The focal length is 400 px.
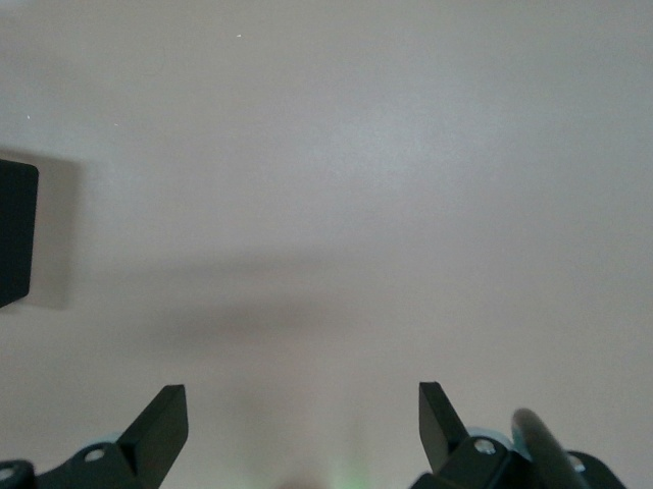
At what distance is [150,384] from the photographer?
2.279 feet

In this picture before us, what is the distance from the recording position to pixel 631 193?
2.077 ft

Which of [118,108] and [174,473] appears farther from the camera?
[174,473]

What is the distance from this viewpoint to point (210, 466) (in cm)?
71.4

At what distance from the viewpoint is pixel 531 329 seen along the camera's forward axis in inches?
26.29

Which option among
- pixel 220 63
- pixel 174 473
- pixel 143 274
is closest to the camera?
pixel 220 63

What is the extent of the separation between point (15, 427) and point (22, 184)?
444mm

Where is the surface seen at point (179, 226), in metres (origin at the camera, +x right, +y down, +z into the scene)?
(-0.249, -0.032, 0.655)

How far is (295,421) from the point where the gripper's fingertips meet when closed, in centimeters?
59.4

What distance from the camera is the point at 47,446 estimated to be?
28.11 inches

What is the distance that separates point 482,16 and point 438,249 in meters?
0.366

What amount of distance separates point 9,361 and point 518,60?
99.6 centimetres

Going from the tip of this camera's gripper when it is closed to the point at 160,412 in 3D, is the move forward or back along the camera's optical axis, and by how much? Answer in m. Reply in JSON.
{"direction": "back", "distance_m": 0.024}

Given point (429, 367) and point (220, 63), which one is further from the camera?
point (429, 367)

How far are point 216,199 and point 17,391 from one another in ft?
1.660

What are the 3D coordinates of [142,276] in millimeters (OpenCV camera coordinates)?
(-317, 52, 668)

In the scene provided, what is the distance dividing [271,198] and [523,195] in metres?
0.409

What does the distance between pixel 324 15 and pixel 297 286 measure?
1.416 feet

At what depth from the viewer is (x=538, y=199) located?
25.11 inches

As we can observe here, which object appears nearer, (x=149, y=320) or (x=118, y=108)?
(x=118, y=108)

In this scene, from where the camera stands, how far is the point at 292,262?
2.164 feet

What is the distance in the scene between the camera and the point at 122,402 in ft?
2.297

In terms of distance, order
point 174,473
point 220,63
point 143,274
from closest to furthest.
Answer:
point 220,63 < point 143,274 < point 174,473

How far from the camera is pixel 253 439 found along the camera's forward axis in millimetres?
706

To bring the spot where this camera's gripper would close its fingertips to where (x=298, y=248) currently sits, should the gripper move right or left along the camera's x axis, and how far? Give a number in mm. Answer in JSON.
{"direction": "left", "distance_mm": 40}

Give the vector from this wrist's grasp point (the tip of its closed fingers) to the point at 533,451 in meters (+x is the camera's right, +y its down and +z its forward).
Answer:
(0.082, 0.012, -0.027)

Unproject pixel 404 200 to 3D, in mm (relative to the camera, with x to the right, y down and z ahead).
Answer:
(122, -75, 642)
